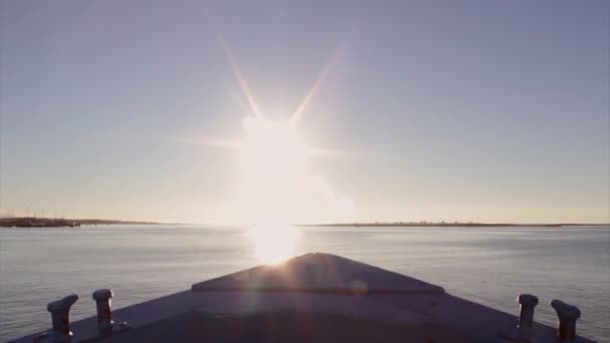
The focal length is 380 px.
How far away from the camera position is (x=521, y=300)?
491 cm

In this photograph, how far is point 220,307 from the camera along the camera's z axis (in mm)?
5348

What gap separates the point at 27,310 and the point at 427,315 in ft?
67.2

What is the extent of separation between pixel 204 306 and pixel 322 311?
197cm

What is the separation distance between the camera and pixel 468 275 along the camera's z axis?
3244 centimetres

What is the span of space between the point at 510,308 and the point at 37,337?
2061cm

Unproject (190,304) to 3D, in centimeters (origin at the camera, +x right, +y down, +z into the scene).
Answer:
(-186, 215, 614)

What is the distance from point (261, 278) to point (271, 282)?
0.93 ft

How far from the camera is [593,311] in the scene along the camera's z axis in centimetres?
1889

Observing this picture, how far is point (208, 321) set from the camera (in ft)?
16.4

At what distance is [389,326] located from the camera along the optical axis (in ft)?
15.3

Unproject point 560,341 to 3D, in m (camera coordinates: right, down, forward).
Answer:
(3.16, 2.11, 4.70)

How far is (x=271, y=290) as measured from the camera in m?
6.12

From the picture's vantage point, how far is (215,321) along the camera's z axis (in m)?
4.96

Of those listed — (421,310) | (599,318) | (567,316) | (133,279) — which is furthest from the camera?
(133,279)

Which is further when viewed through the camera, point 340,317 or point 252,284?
point 252,284

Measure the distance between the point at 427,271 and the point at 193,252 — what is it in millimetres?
40432

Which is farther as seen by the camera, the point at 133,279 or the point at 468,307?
the point at 133,279

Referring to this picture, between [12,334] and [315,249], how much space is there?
61.9 meters

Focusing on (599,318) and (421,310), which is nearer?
(421,310)

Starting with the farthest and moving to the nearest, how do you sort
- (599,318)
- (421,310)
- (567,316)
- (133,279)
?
(133,279) > (599,318) > (421,310) > (567,316)

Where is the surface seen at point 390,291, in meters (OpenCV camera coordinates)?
(1.41, 1.97, 6.23)

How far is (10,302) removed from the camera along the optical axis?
67.0ft
